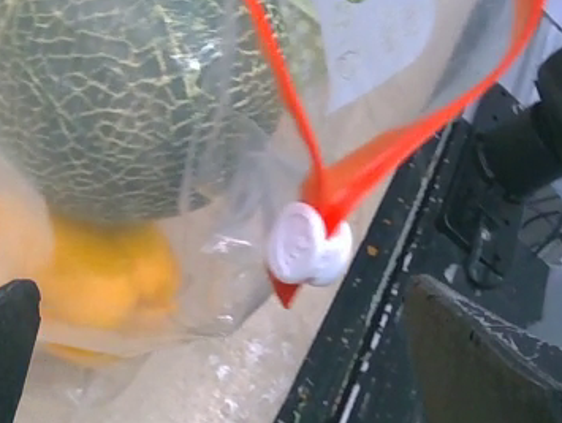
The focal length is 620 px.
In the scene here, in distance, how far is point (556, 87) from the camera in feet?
1.436

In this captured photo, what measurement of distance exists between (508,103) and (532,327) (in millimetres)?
217

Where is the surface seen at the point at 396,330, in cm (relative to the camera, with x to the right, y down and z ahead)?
(7.5, 7.7, 40.7)

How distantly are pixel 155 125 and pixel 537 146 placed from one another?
14.75 inches

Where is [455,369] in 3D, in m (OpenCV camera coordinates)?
(0.032, 0.029, 0.116)

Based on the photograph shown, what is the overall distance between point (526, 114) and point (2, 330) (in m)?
0.450

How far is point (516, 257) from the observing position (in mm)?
498

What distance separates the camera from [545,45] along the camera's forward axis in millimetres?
692

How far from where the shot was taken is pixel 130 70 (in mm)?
174

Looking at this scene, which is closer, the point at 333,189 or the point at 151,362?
the point at 333,189

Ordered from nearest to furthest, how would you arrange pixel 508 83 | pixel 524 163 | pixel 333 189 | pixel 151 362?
pixel 333 189
pixel 151 362
pixel 524 163
pixel 508 83

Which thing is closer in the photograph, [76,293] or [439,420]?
[439,420]

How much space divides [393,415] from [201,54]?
275 mm

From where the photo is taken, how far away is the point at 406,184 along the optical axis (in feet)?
1.568

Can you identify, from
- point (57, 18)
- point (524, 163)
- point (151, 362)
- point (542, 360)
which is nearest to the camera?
point (542, 360)

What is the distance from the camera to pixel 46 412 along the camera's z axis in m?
0.276

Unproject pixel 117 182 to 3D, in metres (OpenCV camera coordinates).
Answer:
(-0.052, -0.009, 0.192)

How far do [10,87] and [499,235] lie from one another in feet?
1.330

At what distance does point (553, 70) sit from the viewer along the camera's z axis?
1.442ft

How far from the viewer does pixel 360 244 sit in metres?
0.428

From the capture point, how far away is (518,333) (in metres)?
0.109

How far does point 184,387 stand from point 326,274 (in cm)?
21.9

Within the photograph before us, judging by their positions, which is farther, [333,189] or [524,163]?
[524,163]
